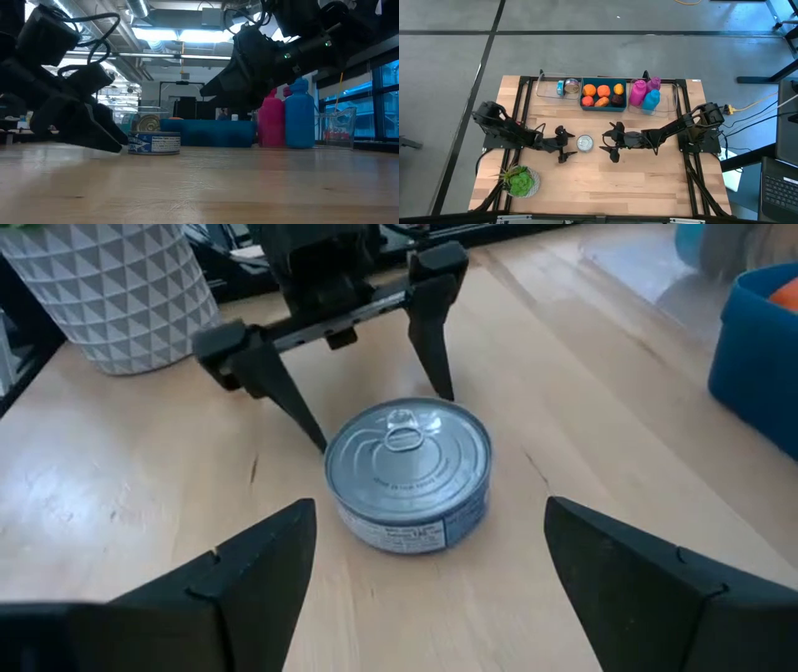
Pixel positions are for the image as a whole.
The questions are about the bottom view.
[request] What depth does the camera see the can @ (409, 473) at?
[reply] About 18.7 centimetres from the camera.
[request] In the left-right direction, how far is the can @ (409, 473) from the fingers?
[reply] I'd say 0.5 centimetres to the left.
